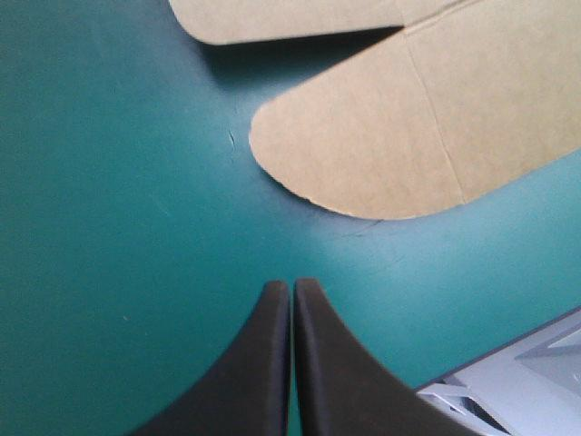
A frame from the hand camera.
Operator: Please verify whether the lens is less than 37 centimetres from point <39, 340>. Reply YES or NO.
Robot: YES
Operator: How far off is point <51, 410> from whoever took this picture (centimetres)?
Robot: About 23.8 centimetres
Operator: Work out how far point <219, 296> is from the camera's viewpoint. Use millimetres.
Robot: About 245 millimetres
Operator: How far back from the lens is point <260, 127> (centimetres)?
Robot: About 24.1 centimetres
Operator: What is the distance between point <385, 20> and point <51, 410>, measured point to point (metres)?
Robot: About 0.271 metres
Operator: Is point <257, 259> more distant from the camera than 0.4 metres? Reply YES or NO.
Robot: NO
